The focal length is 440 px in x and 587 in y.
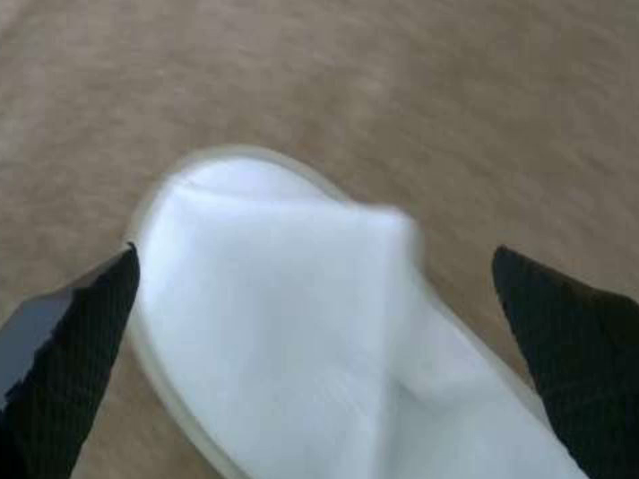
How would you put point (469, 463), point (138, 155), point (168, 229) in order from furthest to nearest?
point (138, 155) > point (168, 229) > point (469, 463)

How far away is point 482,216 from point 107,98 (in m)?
0.23

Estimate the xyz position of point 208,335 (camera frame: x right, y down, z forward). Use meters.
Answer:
(-0.048, 0.031, 0.182)

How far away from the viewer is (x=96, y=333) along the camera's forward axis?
0.09 m

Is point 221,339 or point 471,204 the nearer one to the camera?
point 221,339

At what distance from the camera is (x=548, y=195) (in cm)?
22.2

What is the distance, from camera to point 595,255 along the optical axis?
0.21 meters

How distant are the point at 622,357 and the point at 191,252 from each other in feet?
0.53

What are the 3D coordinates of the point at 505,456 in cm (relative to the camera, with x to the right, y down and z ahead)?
(6.6, 5.8, 15.7)

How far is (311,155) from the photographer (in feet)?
0.79

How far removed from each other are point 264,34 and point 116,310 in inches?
8.33

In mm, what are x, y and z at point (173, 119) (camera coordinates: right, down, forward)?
(-89, -55, 260)

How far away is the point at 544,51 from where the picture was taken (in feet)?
0.85

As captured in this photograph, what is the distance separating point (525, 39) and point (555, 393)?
0.21 metres

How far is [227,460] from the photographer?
177 millimetres

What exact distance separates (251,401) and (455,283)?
10.3 centimetres

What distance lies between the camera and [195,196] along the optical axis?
0.21 m

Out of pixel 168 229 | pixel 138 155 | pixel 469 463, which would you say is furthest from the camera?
pixel 138 155

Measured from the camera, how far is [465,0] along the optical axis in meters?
0.28

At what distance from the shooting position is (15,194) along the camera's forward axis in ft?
0.81

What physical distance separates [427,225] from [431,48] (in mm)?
92

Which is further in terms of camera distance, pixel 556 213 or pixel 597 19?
pixel 597 19

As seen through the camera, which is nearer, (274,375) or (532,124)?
(274,375)
